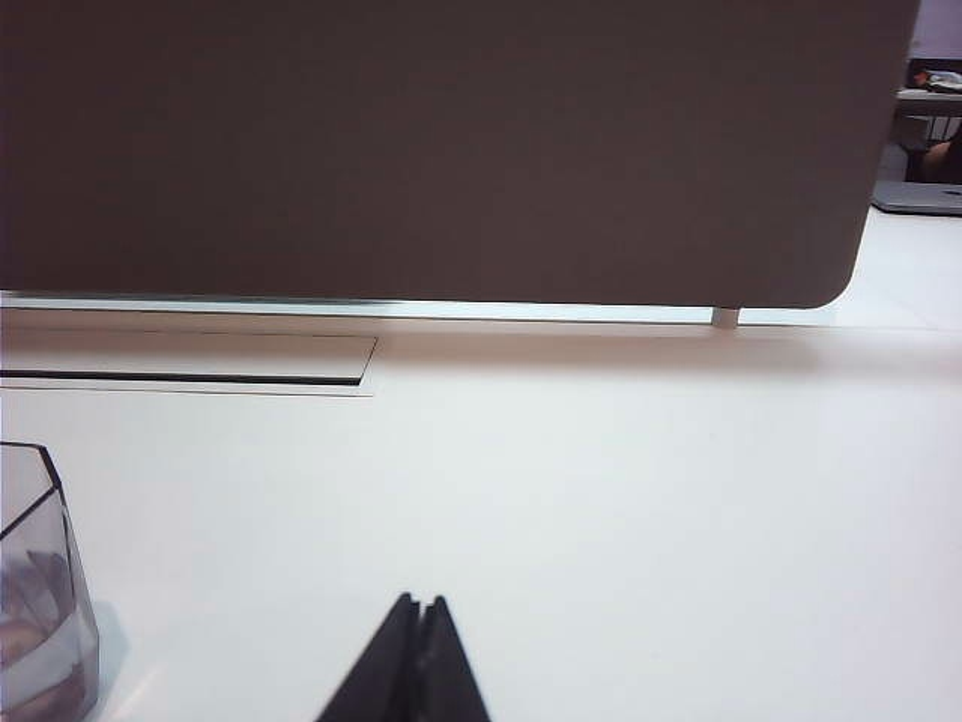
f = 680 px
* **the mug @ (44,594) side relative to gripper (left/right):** Left.
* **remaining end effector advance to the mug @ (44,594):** 91 mm.
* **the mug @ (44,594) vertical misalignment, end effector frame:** 108 mm down.
